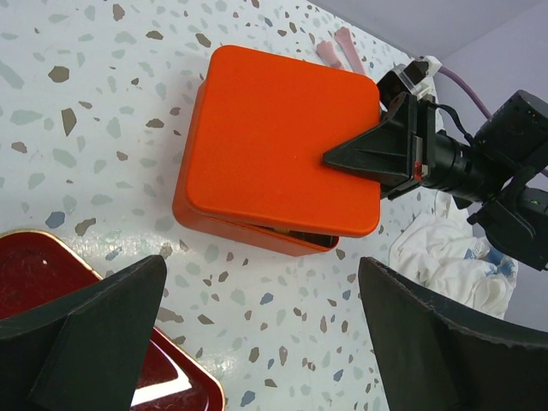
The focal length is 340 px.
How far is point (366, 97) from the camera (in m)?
0.35
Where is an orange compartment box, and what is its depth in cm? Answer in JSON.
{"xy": [255, 186], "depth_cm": 29.8}
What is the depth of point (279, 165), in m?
0.31
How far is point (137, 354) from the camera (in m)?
0.12
